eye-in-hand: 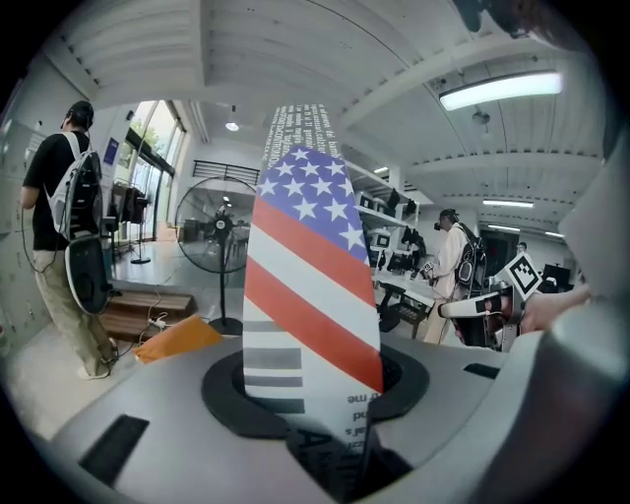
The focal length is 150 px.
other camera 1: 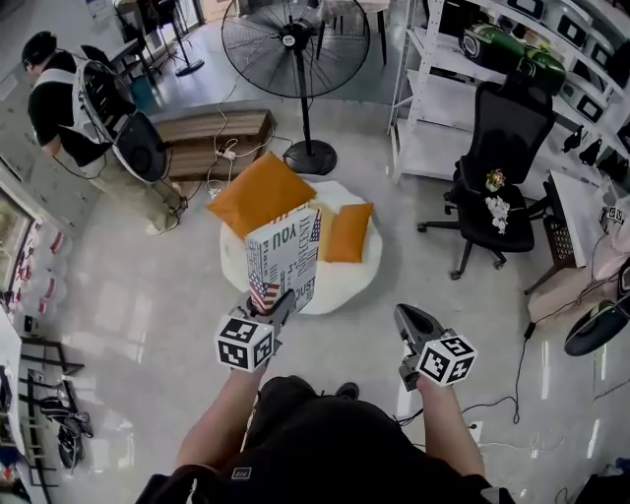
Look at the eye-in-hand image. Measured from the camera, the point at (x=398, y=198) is 1.70 meters away.
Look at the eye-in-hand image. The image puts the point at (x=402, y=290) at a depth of 1.22 meters.
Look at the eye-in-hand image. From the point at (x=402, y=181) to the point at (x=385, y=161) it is 0.51 meters.
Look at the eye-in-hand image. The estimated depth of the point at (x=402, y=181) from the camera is 2.46 meters.
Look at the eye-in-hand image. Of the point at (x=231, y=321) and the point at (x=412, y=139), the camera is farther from the point at (x=412, y=139).
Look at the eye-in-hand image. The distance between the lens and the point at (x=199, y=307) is 1.52 meters.
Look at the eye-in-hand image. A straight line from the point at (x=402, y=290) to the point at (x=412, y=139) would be 2.43 meters long.
